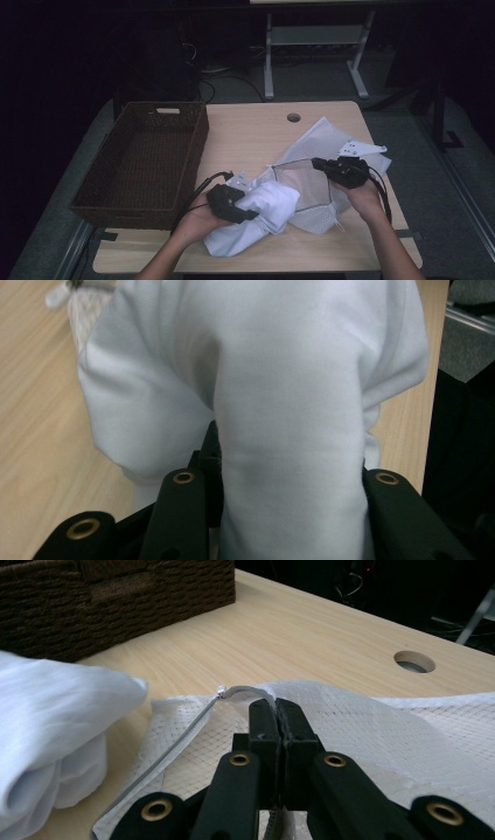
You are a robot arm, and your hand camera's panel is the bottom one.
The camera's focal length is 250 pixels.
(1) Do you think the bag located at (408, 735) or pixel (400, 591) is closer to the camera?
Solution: The bag located at (408, 735).
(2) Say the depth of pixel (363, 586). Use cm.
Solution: About 146.3 cm.
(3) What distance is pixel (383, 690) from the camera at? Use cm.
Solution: About 29.0 cm.
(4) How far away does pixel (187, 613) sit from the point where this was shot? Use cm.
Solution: About 41.7 cm.
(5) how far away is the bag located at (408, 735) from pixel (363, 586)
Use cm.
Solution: About 151.0 cm.
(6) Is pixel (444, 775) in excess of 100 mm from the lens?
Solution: Yep.
